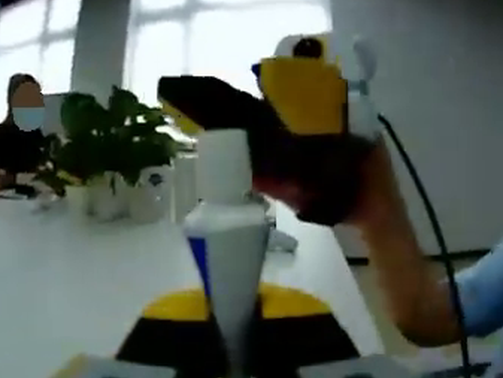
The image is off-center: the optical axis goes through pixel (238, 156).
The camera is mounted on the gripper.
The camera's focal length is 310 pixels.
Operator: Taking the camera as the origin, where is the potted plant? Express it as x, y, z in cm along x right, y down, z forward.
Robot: (-33.3, 1.0, 80.0)
